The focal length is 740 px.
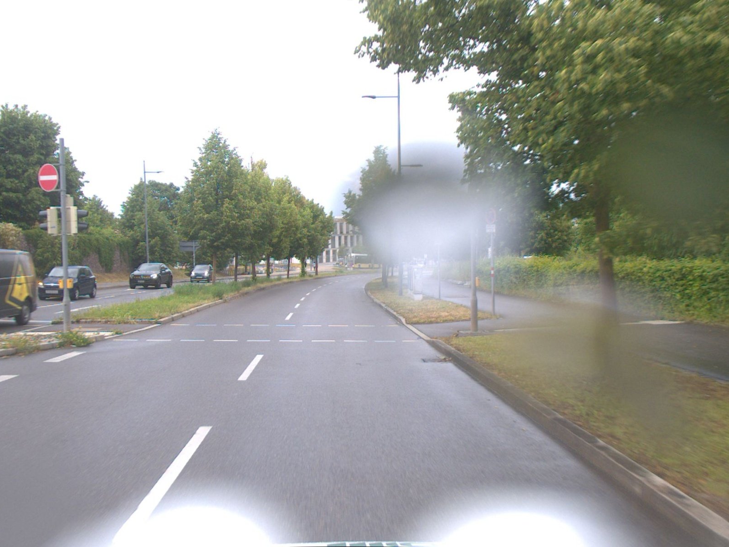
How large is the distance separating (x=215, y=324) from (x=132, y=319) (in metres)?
2.32

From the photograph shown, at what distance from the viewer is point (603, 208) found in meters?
8.91

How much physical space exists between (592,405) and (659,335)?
7.19 m

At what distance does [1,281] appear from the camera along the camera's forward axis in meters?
18.0

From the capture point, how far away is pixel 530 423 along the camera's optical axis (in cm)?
752

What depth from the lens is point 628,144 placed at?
6669 millimetres

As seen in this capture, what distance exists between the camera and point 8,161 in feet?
175

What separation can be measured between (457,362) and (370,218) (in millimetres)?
32232

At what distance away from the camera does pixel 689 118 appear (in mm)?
6835

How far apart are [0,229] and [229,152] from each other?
16438 millimetres

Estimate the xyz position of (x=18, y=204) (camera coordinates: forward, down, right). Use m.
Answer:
(52.02, -4.71, -24.72)

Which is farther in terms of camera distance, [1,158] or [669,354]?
[1,158]

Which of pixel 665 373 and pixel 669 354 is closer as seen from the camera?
pixel 665 373

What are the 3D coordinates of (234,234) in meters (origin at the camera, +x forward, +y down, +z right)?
(37.71, -1.92, -6.67)

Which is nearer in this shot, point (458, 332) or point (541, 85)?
point (541, 85)

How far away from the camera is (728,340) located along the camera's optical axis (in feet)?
43.1

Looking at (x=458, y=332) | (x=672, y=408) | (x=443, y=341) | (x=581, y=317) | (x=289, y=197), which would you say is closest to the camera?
(x=672, y=408)

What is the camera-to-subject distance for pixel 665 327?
1567cm

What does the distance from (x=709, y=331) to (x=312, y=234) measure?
5818 centimetres

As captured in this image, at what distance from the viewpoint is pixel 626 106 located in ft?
20.4

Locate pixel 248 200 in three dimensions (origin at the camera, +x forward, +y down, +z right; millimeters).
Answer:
(43787, -4156, -6961)

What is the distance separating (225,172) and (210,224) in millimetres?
2625

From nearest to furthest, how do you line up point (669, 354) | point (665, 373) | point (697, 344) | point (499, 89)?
1. point (499, 89)
2. point (665, 373)
3. point (669, 354)
4. point (697, 344)
